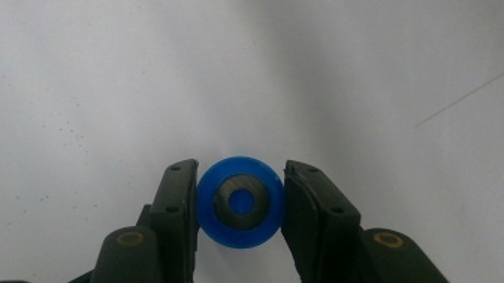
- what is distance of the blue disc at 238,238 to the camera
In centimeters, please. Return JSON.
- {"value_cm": 9.1}
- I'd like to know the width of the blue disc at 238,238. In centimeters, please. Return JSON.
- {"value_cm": 2.4}
